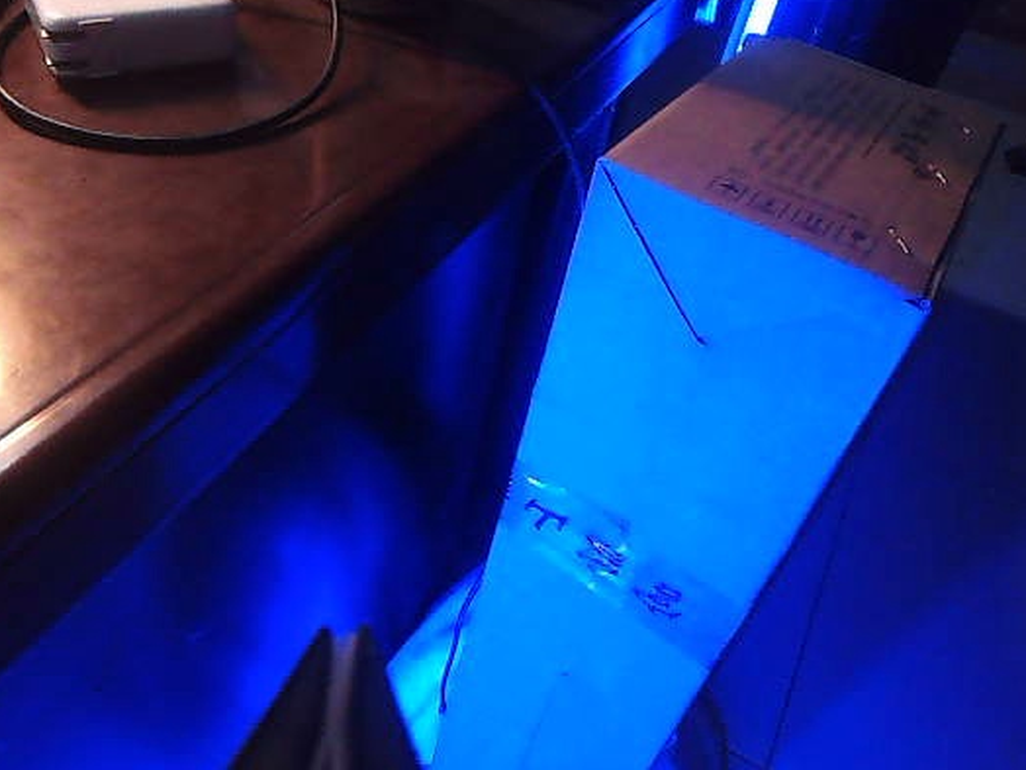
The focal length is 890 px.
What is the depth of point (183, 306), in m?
0.28
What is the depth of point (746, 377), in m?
0.32
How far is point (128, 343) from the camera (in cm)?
26.0
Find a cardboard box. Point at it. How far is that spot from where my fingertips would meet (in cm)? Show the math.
Where the fingertips would meet: pixel (343, 644), depth ≈ 9.6 cm
Cardboard box: pixel (764, 236), depth ≈ 29.0 cm
Ahead = object depth - fingertip depth = 29.0 - 9.6 = 19.4 cm
Right of the fingertips ≈ 11.9 cm
Down from the fingertips ≈ -5.7 cm
Total distance = √(ahead² + right² + down²) = √(19.4² + 11.9² + (-5.7)²) = 23.5 cm
